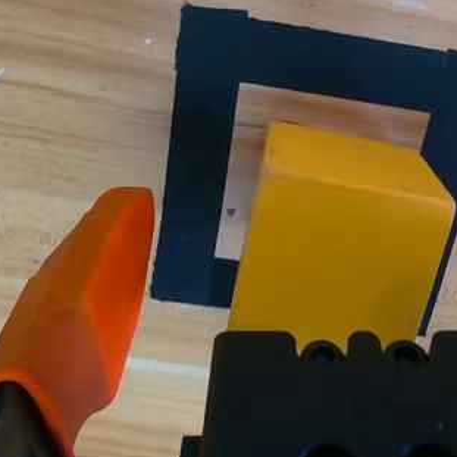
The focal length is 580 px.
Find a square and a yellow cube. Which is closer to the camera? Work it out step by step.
Square: pixel (199, 147), depth ≈ 18.9 cm
Yellow cube: pixel (335, 228), depth ≈ 11.1 cm
Comparison: 11.1 < 18.9
Answer: yellow cube
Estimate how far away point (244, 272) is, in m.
0.11
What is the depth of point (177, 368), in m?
0.22
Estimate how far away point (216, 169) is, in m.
0.19
